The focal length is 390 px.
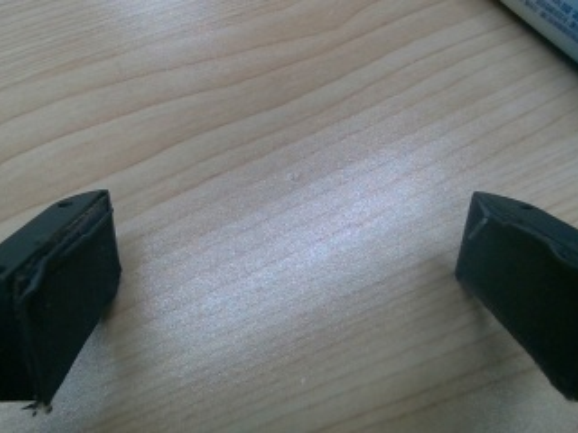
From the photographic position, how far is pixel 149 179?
11.2cm

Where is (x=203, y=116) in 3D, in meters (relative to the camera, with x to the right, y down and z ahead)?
(-0.027, -0.032, 0.122)

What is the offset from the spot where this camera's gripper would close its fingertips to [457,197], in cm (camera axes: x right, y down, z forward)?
(4.7, -1.2, 0.6)

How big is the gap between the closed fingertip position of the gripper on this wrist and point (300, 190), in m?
0.014

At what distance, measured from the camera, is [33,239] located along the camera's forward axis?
0.059 m

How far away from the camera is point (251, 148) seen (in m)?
0.119

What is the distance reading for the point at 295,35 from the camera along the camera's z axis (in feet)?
0.455

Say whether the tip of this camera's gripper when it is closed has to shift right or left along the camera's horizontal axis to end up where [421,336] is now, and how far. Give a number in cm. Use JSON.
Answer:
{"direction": "right", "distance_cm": 3.1}

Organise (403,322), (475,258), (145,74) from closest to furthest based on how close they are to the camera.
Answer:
(475,258), (403,322), (145,74)

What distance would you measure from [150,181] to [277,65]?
58 mm

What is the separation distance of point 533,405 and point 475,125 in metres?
0.082

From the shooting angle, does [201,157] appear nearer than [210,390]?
No

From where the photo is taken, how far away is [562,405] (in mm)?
99

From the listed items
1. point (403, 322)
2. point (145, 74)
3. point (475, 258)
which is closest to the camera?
point (475, 258)

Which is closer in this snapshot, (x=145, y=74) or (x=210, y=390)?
(x=210, y=390)

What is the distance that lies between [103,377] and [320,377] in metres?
0.052

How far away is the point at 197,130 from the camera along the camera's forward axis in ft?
0.394

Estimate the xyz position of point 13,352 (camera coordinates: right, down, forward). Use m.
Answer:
(-0.039, 0.019, 0.053)

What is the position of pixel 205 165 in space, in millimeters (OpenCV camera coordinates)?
(-25, -15, 116)

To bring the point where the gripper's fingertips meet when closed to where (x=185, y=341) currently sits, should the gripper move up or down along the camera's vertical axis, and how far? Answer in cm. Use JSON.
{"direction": "down", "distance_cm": 2.5}

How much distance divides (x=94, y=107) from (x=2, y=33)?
4.9cm

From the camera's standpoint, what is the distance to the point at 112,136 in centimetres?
11.7

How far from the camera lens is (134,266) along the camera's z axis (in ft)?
0.335

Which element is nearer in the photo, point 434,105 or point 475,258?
point 475,258

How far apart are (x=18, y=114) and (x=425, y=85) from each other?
13.3 centimetres

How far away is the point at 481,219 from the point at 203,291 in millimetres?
67

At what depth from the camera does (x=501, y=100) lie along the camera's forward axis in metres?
0.135
